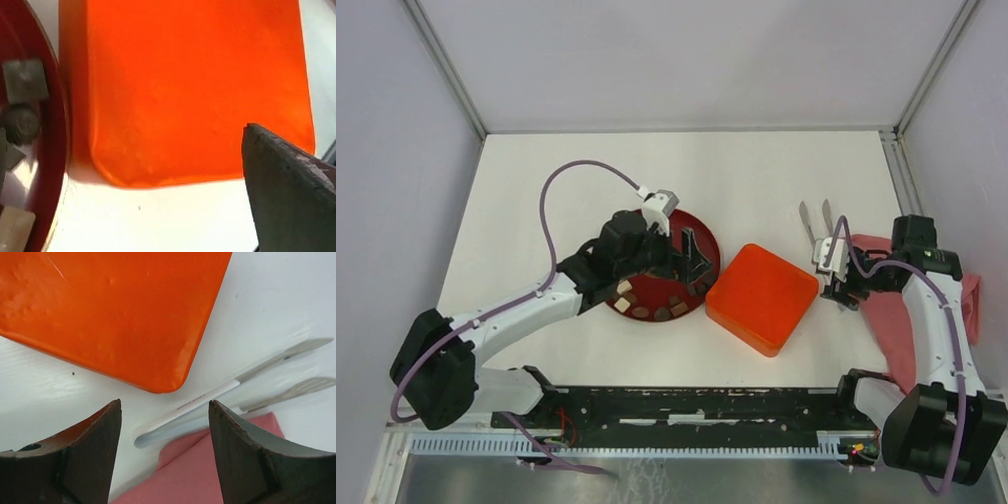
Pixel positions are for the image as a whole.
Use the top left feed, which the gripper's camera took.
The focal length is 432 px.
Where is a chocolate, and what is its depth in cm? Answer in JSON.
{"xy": [24, 81], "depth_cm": 27.8}
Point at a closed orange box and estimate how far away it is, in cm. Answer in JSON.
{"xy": [187, 38], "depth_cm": 29.7}
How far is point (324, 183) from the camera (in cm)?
9.1
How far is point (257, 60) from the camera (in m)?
0.321
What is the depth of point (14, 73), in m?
0.276
